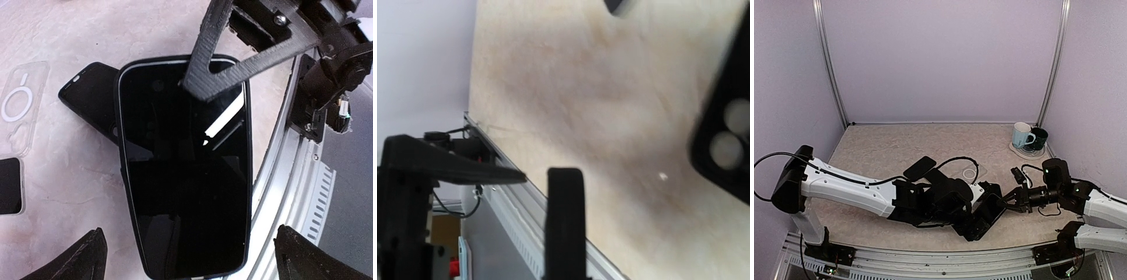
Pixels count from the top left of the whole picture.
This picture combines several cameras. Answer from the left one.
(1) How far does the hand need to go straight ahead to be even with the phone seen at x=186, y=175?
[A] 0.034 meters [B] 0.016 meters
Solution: A
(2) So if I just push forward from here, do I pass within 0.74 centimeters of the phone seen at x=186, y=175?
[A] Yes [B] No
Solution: B
